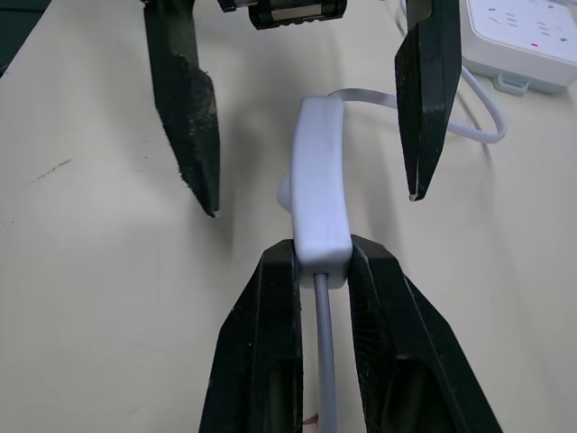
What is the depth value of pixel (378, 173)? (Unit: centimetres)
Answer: 19.7 centimetres.
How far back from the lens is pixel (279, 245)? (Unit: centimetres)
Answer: 8.9 centimetres.
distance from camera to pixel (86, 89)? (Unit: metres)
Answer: 0.184 metres.
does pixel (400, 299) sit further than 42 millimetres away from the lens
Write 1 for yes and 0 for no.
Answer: 1
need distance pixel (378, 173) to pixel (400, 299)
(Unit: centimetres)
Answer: 13.8 centimetres.
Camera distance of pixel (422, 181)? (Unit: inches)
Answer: 4.4 inches.
